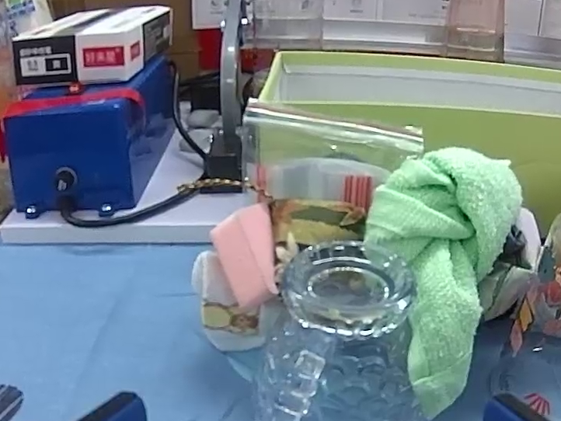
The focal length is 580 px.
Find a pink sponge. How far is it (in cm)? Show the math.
Pixel: (243, 243)
Endpoints: (221, 267), (273, 248)
Span in the image = √((273 - 221)² + (267 - 248)²) = 55 px
True span ≈ 2.5 cm
Depth = focal length × true span / span in the image = 580 × 2.5 / 55 = 26.4 cm
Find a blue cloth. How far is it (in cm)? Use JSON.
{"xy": [66, 324], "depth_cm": 32.0}
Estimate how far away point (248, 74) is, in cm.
52.3
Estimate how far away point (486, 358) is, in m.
0.302
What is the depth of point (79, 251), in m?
0.387
